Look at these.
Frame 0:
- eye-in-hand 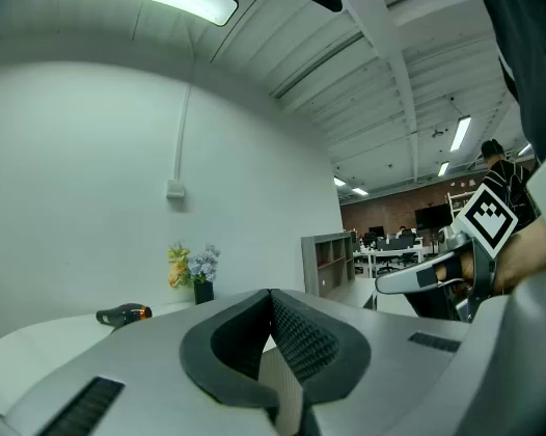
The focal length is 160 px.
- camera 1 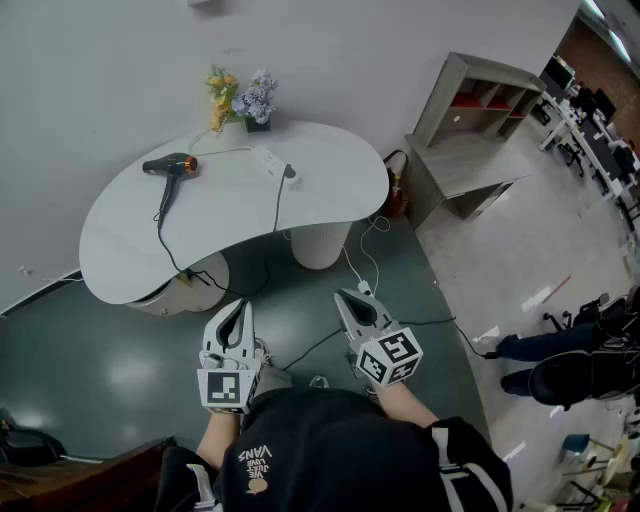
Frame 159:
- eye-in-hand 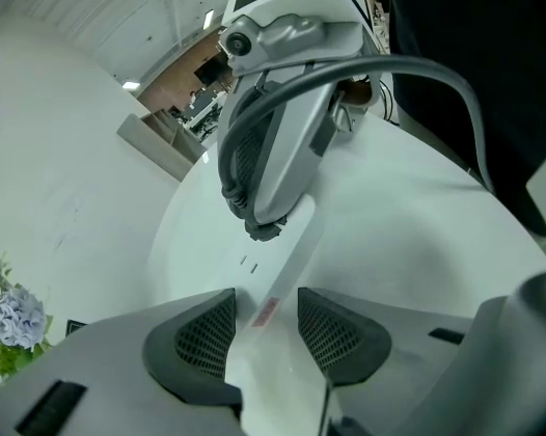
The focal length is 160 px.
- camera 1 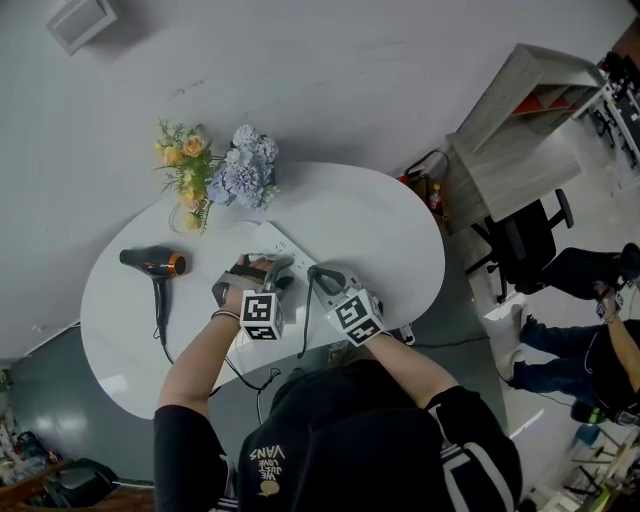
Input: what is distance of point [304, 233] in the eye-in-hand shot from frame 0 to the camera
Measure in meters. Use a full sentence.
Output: The distance from the camera to point [304, 233] in the eye-in-hand shot from frame 0 is 1.45 m.
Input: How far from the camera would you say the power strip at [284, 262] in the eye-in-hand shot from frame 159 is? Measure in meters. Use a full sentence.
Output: The distance between the lens and the power strip at [284, 262] in the eye-in-hand shot from frame 159 is 0.10 m.
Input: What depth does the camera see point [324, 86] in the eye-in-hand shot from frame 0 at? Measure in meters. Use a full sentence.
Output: The z-distance from the camera to point [324, 86] in the eye-in-hand shot from frame 0 is 1.29 m.
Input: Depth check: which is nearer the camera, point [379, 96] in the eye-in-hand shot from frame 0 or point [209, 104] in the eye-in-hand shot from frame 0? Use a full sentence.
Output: Weighing point [379, 96] in the eye-in-hand shot from frame 0 against point [209, 104] in the eye-in-hand shot from frame 0 for camera distance, the nearer is point [209, 104] in the eye-in-hand shot from frame 0.
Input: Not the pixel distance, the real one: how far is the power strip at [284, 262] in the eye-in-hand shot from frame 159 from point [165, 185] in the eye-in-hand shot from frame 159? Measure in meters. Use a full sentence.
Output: The 3D distance between the power strip at [284, 262] in the eye-in-hand shot from frame 159 and point [165, 185] in the eye-in-hand shot from frame 159 comes to 0.83 m.
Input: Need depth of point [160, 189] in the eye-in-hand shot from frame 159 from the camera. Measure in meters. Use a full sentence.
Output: The camera is separated from point [160, 189] in the eye-in-hand shot from frame 159 by 0.64 m.
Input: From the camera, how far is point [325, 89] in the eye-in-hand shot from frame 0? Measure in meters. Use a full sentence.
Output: Looking through the camera, point [325, 89] in the eye-in-hand shot from frame 0 is about 1.48 m away.
